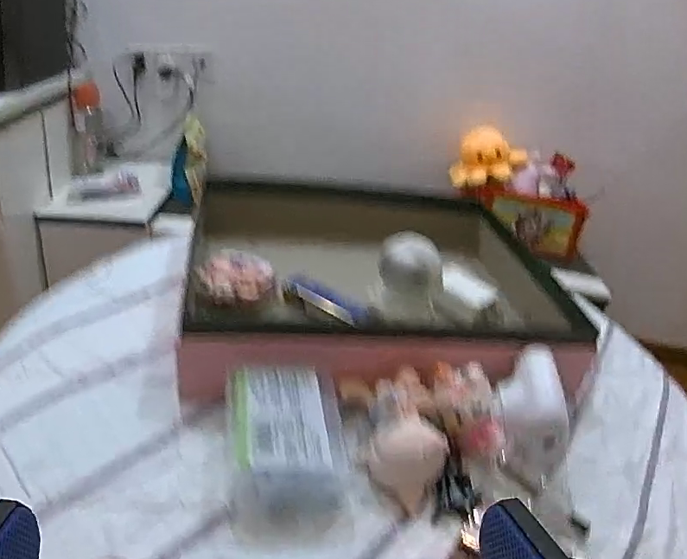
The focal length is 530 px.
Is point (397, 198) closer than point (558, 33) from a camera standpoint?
Yes

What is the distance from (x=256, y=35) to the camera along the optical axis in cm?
132.8

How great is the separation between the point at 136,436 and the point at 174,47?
1335mm

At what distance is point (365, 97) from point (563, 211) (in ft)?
2.017

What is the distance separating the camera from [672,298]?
1727 mm

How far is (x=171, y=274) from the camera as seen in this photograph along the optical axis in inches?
16.82

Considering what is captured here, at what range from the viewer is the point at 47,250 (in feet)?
3.896

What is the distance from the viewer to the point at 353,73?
1391mm

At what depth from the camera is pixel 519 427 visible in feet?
0.961

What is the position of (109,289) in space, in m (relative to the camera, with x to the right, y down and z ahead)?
(-0.184, 0.005, 0.393)

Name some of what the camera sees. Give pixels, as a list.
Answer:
- clear plastic box (285,439)

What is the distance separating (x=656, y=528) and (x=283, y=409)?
245 millimetres

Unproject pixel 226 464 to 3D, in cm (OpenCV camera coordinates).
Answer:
(-6.1, 9.8, 26.6)

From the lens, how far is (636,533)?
0.259 metres

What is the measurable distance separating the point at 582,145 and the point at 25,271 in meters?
1.587

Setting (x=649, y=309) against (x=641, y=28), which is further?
(x=649, y=309)

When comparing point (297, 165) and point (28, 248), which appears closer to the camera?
point (28, 248)

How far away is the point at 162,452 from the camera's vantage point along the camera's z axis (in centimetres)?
26.2
